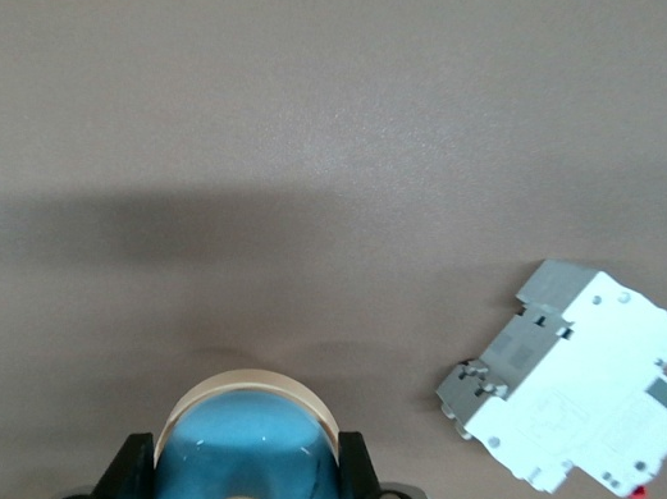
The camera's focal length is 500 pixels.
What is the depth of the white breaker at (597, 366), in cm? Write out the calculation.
Real size ≈ 7.7 cm
Endpoints: (513, 473), (650, 301)
Size in the image = sqrt((650 - 513)^2 + (473 - 301)^2) = 220 px
Distance = focal length * real size / size in the image = 500 * 7.7 / 220 = 17.5 cm
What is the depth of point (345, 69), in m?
0.188
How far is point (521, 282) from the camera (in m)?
0.201
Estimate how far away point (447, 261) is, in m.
0.200
